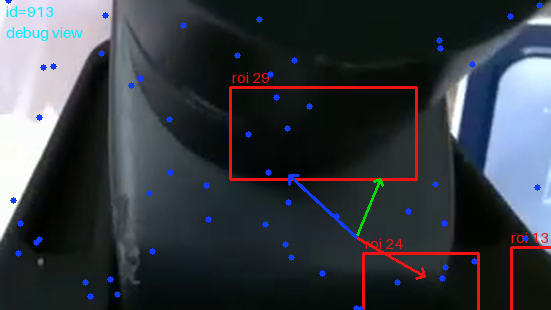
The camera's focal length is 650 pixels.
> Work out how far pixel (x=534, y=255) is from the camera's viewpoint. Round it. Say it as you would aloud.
Nine centimetres.
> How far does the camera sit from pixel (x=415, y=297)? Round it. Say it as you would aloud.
Eight centimetres.
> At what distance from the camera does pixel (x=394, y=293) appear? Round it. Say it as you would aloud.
Seven centimetres.
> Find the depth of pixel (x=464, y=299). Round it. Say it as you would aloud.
Eight centimetres.
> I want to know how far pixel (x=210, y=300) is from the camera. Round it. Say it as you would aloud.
Seven centimetres.
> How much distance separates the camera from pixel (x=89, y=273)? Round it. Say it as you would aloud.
Eight centimetres.
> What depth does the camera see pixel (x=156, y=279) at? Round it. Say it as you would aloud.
Seven centimetres.
